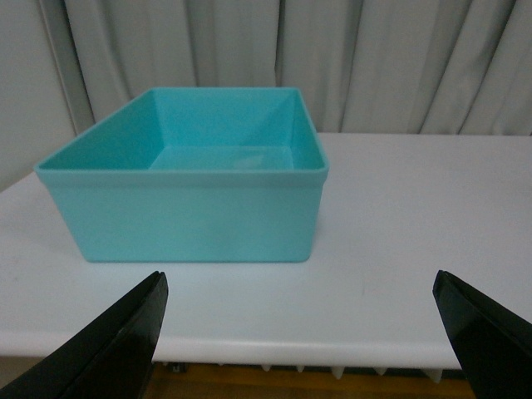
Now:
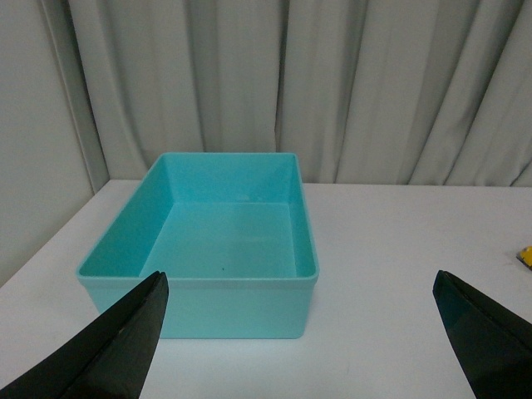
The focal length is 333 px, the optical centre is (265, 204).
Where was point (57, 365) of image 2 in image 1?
on the gripper
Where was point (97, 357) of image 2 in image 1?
on the gripper
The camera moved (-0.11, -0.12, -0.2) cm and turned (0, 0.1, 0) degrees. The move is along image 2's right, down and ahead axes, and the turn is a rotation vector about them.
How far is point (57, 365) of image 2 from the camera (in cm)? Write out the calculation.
Match in image 1: it moves with the camera, so can't triangulate
Depth by eye ~ 6.3 cm
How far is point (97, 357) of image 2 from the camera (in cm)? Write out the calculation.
Match in image 1: it moves with the camera, so can't triangulate
Depth by eye ~ 6.6 cm
